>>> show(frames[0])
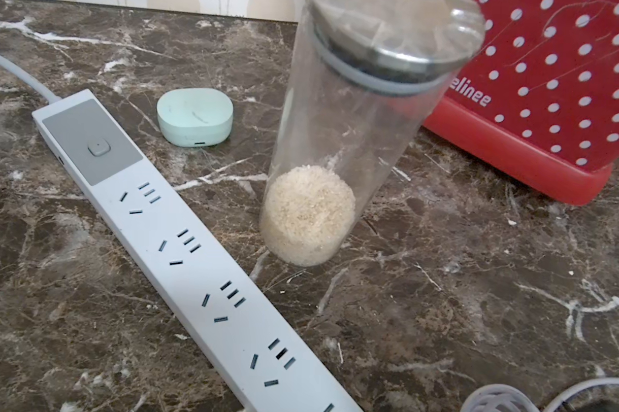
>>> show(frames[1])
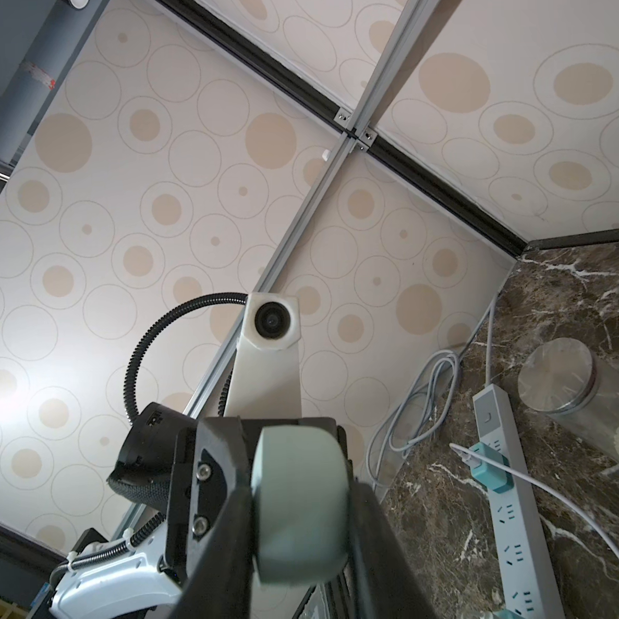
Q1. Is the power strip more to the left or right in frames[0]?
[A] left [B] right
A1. A

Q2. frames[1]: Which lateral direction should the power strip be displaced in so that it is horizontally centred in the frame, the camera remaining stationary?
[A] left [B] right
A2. A

